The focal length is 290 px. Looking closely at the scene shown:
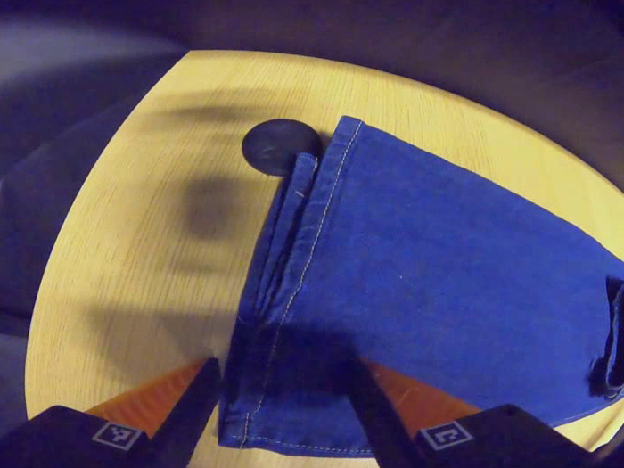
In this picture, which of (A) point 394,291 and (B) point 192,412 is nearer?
(B) point 192,412

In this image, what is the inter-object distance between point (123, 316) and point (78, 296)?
0.133 feet

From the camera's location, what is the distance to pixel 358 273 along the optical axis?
158 mm

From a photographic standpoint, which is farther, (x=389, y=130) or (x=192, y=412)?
(x=389, y=130)

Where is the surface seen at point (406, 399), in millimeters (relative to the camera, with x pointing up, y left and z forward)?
(-77, -42, 96)

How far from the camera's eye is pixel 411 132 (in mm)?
203

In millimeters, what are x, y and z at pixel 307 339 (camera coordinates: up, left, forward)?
(-63, 1, 142)

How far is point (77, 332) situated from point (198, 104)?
211 mm

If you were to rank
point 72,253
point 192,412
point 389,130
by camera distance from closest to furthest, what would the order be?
point 192,412, point 72,253, point 389,130

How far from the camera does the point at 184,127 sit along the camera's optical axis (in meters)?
0.18

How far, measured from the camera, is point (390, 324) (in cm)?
14.9

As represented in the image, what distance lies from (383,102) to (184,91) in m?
0.16

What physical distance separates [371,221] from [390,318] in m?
0.07

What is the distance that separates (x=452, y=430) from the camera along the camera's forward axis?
0.07 meters

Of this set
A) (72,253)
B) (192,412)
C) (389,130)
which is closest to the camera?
(192,412)

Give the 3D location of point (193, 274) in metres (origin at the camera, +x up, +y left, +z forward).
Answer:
(-0.026, 0.069, 0.155)

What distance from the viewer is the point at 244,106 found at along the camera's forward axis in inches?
7.59

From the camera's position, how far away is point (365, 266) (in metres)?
0.16

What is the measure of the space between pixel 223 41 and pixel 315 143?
14.0cm

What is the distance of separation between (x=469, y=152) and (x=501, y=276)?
0.12 metres

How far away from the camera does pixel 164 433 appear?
0.07 metres

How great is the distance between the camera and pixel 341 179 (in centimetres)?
17.2

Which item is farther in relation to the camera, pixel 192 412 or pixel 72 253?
pixel 72 253
